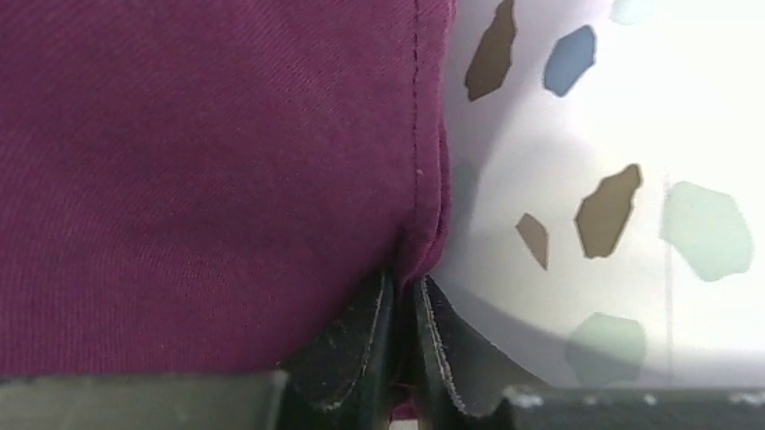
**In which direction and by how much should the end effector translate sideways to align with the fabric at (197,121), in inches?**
left: 1.2

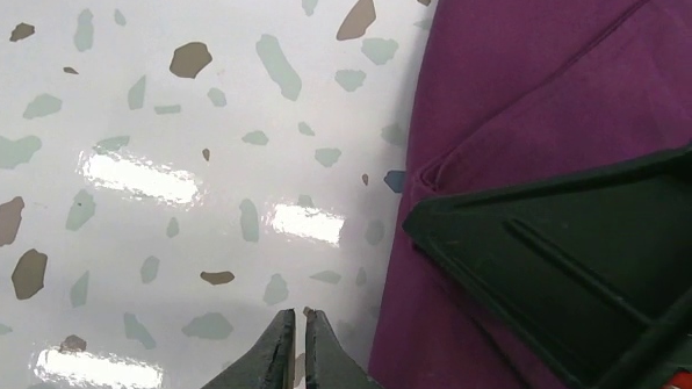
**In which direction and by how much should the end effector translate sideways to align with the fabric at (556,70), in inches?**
right: 4.9

